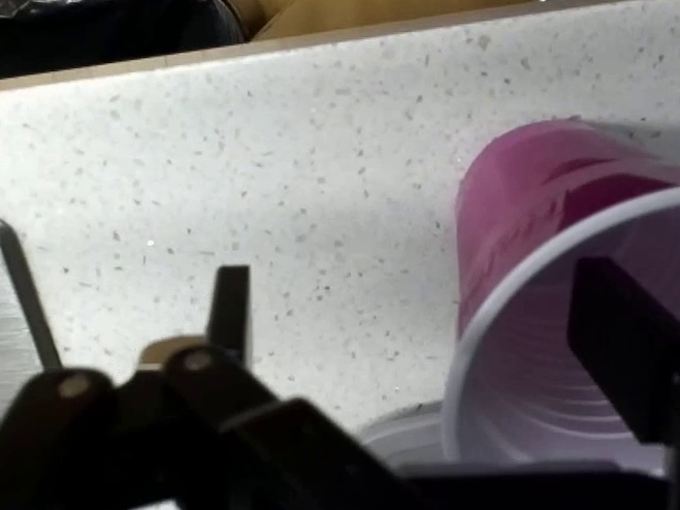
Which one is more in the foreground, the spot at (318, 156) or the spot at (580, 373)? The spot at (580, 373)
how far away is the spot at (107, 254) from the spot at (74, 129) Approx. 4.6 cm
what is distance of the spot at (218, 407) to the camera Approx. 10.9 cm
Work out how much farther the spot at (74, 129) lies from the camera than the spot at (22, 473) does. Approx. 15.6 cm
The spot at (223, 127) is how far from the camera? Approx. 24.8 cm
